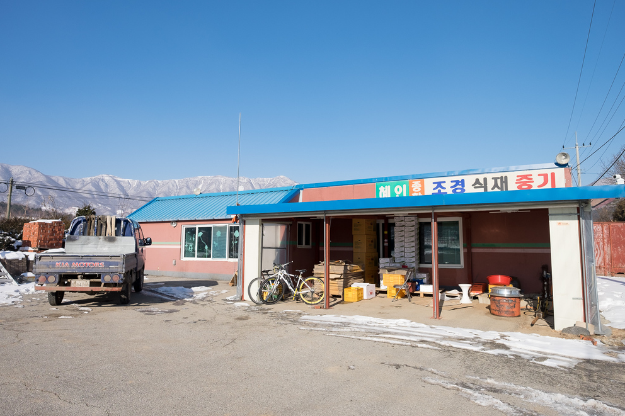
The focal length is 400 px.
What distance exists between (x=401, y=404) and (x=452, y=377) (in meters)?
1.22

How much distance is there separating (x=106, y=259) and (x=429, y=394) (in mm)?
8550

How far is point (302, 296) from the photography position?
11.6m

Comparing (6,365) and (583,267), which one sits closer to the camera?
(6,365)

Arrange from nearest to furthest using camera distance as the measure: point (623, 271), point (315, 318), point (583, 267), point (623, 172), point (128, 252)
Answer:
point (583, 267) < point (315, 318) < point (128, 252) < point (623, 271) < point (623, 172)

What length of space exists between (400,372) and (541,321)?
17.1 feet

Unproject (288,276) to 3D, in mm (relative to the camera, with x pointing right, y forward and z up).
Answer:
(-720, 11785, -2051)

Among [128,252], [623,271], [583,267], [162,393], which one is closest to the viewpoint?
[162,393]

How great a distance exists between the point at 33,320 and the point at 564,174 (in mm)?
14617

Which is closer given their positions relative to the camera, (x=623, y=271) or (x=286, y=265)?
(x=286, y=265)

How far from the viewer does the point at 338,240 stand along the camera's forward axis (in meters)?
15.4

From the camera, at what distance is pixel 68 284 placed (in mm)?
10081

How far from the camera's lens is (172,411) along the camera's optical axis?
3.99m

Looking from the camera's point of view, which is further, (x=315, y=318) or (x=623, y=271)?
(x=623, y=271)

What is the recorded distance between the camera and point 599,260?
19596 mm

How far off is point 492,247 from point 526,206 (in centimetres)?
439

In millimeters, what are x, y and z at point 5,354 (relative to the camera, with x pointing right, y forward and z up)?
(-4522, 5882, -2160)

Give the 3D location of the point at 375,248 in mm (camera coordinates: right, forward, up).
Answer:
(2382, 14821, -1520)

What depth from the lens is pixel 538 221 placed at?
12.2m

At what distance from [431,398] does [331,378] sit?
1284 millimetres

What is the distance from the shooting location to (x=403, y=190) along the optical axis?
14.0 metres

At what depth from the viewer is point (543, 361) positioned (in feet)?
19.3

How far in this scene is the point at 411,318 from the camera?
363 inches
